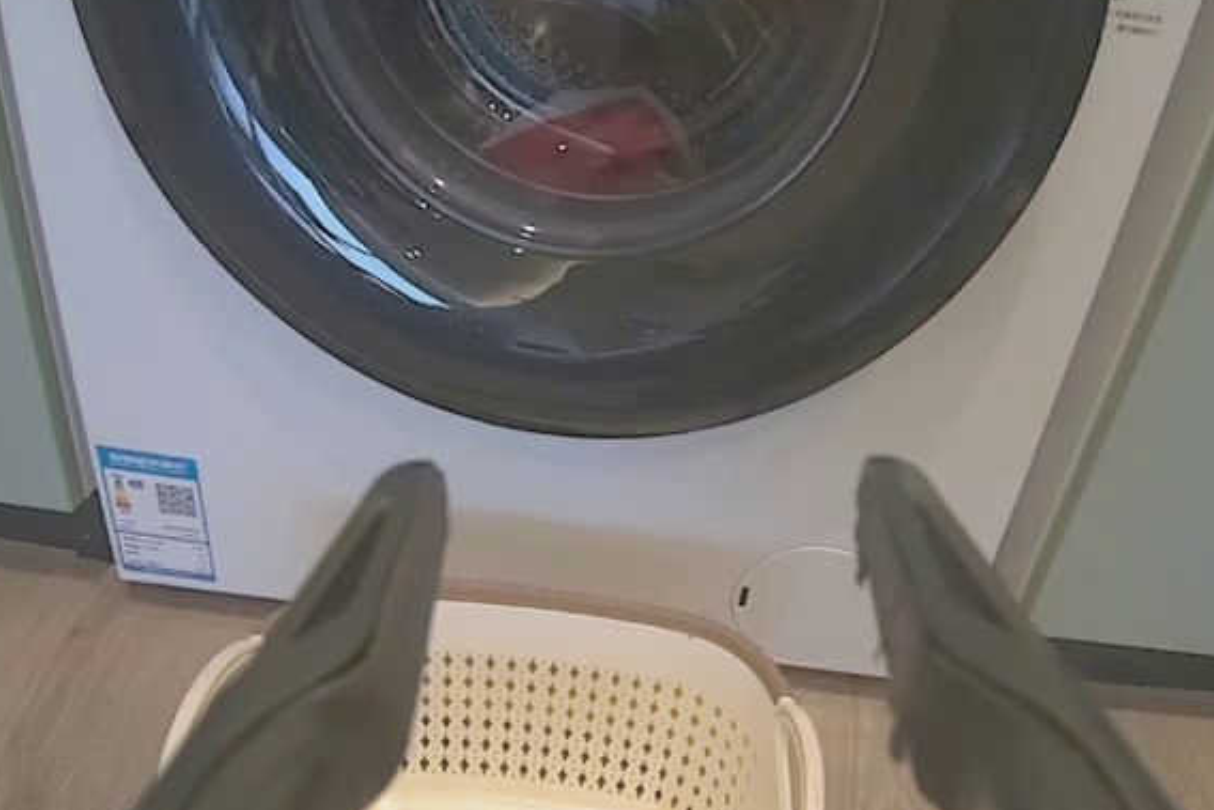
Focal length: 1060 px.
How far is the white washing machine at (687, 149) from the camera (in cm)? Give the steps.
Physical size ≈ 61.4 cm
Endpoints: (24, 149), (1144, 149)
Size in the image = 1144 - 24 = 1120 px
Distance = focal length × physical size / size in the image = 1060 × 61.4 / 1120 = 58.1 cm
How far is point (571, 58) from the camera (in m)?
0.57
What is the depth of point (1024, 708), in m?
0.07
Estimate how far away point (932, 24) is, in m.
0.51
